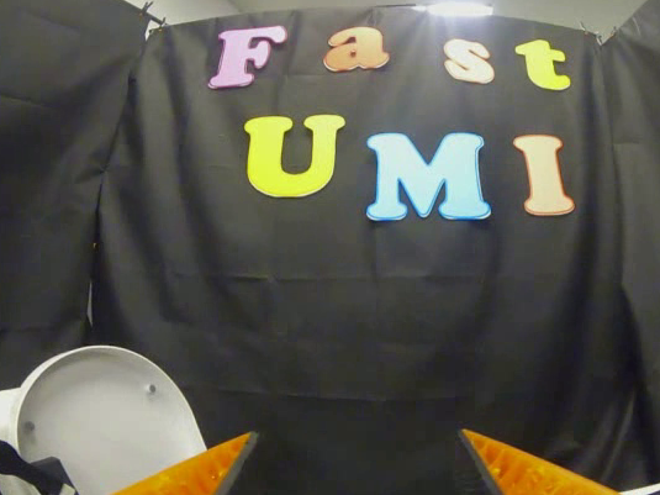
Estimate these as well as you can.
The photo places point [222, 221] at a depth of 119.8 cm.
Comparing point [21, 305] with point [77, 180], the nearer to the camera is point [21, 305].
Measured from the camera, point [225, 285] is 116.1 cm away.
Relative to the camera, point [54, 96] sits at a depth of 106.7 cm.
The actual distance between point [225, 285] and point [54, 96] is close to 98.9 cm.
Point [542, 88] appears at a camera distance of 116.5 cm.
